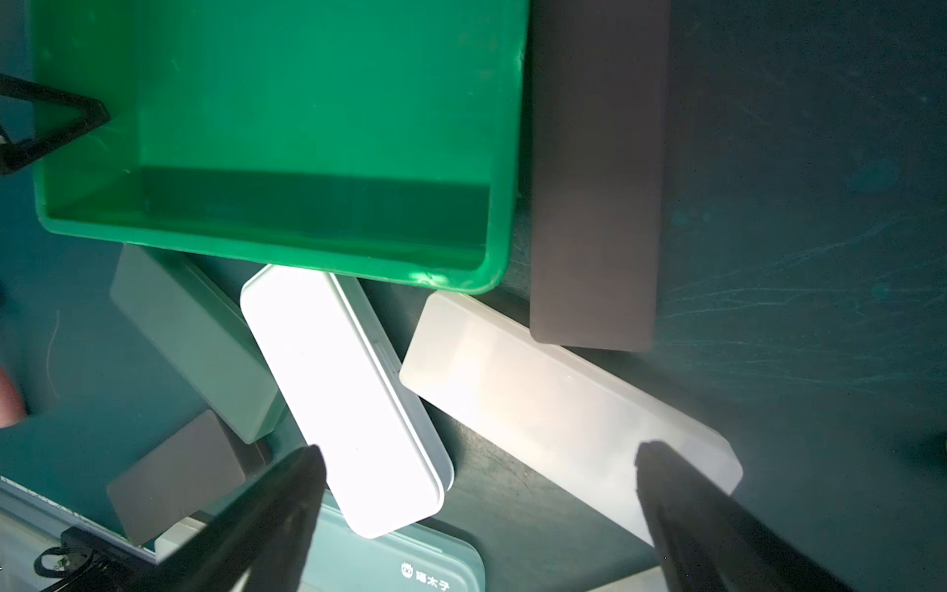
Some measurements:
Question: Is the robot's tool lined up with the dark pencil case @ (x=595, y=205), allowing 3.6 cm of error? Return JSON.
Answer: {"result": false}

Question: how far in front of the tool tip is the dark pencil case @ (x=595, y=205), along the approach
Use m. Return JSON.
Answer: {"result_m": 0.113}

